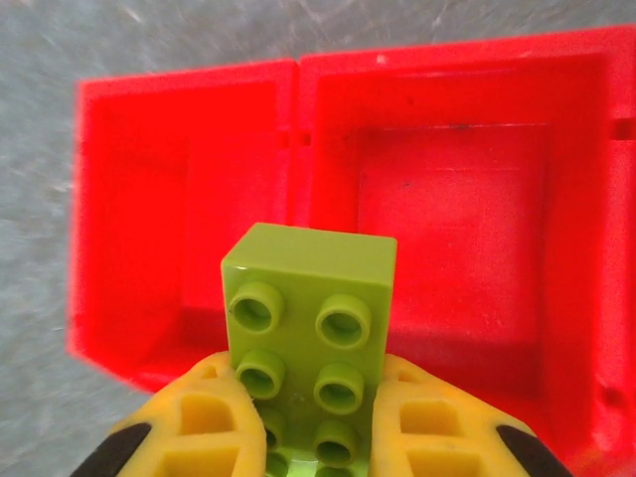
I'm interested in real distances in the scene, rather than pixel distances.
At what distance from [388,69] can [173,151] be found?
160mm

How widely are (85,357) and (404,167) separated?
20.1 centimetres

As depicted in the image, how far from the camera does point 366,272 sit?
0.231ft

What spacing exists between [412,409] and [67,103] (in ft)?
1.15

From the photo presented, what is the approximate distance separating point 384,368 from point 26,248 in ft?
1.15

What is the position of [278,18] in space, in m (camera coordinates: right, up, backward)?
(-0.028, 0.141, -0.250)

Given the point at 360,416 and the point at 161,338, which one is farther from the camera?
the point at 161,338

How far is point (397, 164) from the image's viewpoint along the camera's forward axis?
223mm

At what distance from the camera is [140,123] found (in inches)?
8.93

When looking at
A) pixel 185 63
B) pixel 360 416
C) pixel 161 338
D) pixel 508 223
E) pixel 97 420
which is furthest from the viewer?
pixel 97 420

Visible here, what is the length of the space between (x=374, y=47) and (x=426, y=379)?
8.22 inches

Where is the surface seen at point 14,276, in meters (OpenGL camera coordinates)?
(-0.258, -0.035, -0.323)

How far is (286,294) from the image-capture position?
2.84 inches

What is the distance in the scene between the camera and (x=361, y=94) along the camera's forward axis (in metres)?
0.17

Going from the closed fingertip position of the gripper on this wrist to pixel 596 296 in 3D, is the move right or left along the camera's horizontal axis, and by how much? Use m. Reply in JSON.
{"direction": "right", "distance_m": 0.092}

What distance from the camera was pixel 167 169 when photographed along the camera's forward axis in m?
0.25

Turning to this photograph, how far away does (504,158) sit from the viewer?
20.6cm

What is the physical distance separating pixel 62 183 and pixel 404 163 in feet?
0.88

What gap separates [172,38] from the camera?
0.904ft

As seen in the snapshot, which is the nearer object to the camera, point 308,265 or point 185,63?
point 308,265

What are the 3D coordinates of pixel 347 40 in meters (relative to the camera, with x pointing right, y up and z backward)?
(0.015, 0.119, -0.237)

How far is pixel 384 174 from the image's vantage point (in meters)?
0.23

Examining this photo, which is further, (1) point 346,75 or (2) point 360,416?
(1) point 346,75

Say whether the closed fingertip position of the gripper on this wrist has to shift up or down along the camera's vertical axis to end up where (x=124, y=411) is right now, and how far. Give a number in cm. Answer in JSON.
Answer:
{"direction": "down", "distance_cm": 9.7}

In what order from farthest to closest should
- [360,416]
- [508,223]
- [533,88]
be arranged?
[508,223]
[533,88]
[360,416]

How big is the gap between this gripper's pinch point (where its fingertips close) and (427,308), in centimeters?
13.9

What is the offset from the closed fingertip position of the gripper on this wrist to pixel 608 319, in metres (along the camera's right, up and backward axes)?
(0.094, 0.007, -0.034)
